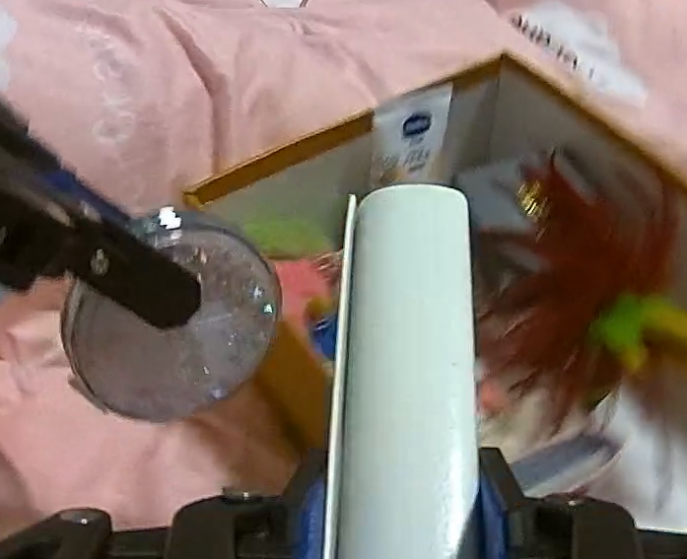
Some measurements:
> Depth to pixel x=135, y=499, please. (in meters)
0.345 m
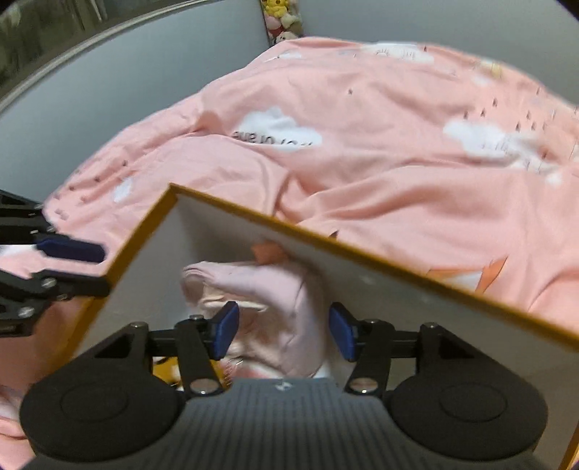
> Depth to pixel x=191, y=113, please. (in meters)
0.451 m
